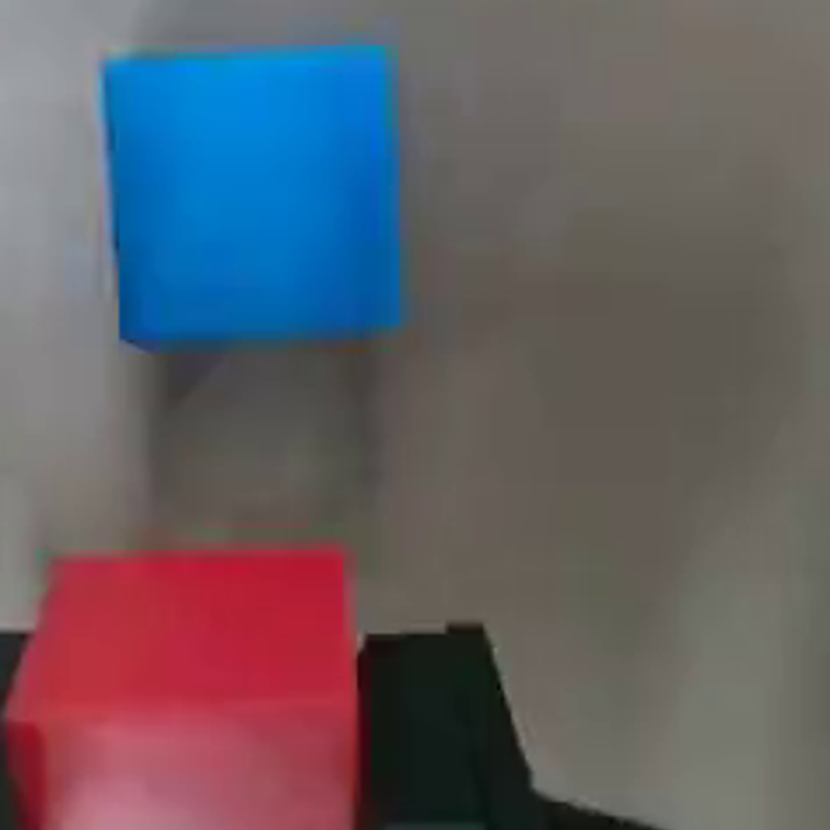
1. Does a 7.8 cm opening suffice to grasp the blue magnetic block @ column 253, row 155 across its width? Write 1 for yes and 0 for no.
1
